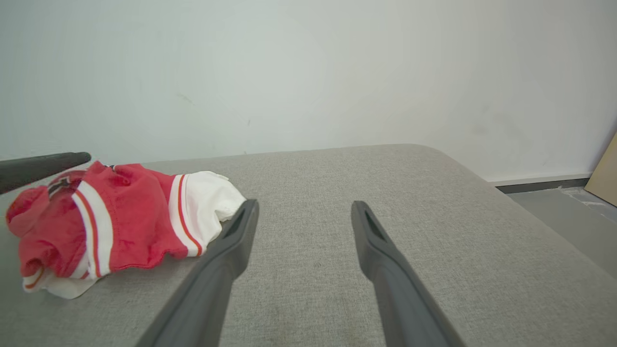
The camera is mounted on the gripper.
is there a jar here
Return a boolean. false
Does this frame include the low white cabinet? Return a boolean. false
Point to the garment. (125, 226)
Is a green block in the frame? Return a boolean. false
